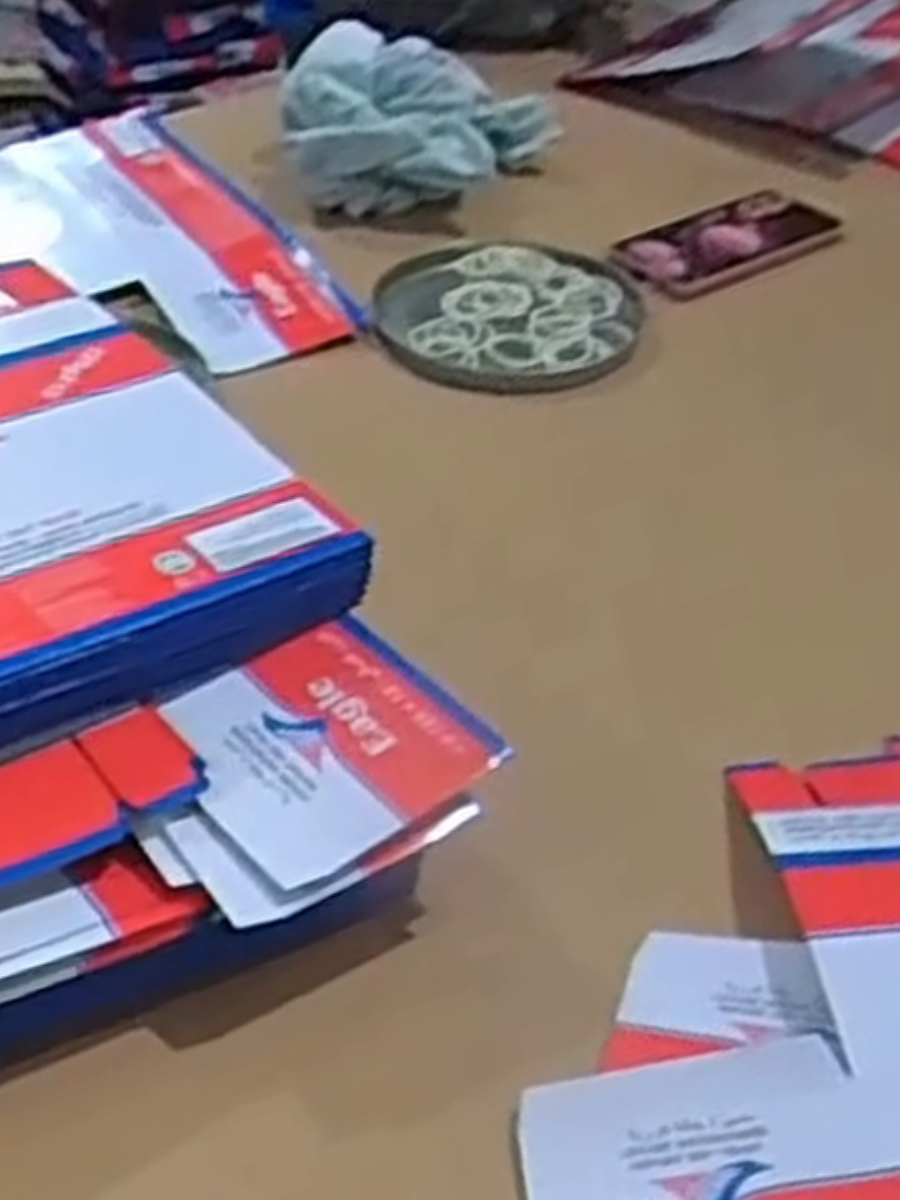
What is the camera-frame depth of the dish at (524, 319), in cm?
101.2
